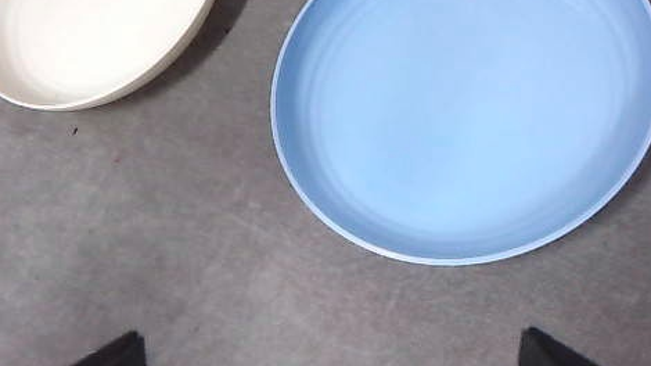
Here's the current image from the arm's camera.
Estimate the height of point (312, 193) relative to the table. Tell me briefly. Measured up from the table, point (312, 193) is at 17 millimeters.
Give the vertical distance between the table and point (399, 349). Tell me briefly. Measured up from the table, point (399, 349) is at 0 millimeters.
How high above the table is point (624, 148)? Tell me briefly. Measured up from the table, point (624, 148) is at 17 millimeters.
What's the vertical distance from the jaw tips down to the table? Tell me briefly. The tool tip's height over the table is 195 millimeters.
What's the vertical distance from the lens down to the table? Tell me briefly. The camera is 316 millimeters above the table.
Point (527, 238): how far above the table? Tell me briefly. Relative to the table, the height of point (527, 238) is 18 millimeters.
